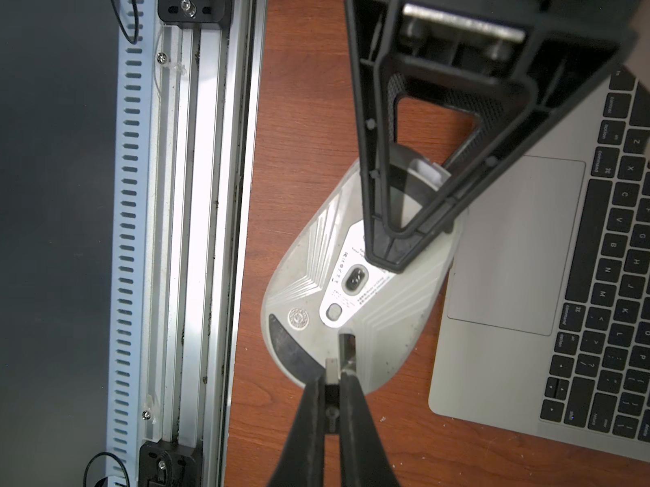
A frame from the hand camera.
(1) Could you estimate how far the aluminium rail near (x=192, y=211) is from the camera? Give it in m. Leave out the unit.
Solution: 0.281
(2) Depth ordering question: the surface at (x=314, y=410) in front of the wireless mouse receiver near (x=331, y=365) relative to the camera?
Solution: Yes.
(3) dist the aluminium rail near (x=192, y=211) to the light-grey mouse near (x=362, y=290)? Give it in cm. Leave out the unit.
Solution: 22.8
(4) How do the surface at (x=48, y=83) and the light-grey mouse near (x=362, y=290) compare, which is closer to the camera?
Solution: light-grey mouse near (x=362, y=290)
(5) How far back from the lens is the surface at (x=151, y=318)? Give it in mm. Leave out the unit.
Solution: 303
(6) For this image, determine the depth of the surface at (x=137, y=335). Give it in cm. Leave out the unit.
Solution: 30.7
